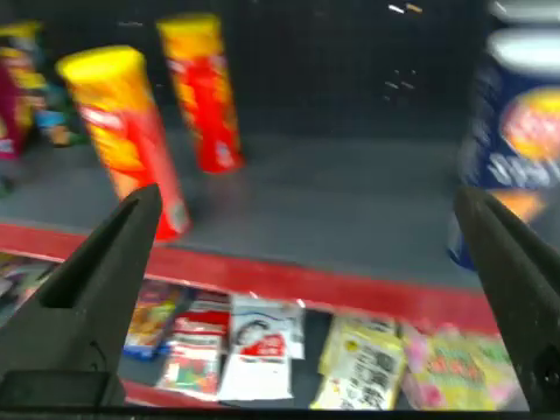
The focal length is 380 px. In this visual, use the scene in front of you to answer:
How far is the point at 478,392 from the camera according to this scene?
1.966 feet

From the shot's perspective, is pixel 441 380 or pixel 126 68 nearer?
pixel 126 68

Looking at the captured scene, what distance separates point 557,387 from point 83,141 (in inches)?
31.02

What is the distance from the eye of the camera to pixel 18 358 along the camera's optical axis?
0.068 metres

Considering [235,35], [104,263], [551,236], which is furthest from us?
[235,35]

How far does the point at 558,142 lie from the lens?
0.281 m

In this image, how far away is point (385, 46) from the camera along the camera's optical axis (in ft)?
1.790

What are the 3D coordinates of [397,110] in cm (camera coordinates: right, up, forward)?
(18.0, 15.2, 59.1)

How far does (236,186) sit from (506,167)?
34.1 cm

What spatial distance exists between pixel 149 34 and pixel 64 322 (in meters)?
0.678

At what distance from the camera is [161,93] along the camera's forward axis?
0.704 meters

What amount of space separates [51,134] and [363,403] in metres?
0.738

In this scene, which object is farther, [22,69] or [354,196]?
[22,69]

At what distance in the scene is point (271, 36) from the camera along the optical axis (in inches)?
23.15

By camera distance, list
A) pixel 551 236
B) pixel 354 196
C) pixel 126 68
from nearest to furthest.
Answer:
pixel 126 68, pixel 551 236, pixel 354 196

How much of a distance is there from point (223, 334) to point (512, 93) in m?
0.684

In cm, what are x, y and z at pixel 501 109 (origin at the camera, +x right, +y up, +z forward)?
(16.1, 7.3, 28.1)

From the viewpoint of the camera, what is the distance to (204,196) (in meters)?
0.528

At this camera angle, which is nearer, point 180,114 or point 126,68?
point 126,68

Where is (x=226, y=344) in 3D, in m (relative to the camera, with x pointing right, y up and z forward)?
(-0.109, -0.279, 0.795)

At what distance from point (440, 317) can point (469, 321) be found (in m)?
0.025

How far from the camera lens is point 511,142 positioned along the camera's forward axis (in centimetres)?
28.6

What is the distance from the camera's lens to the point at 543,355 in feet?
0.275
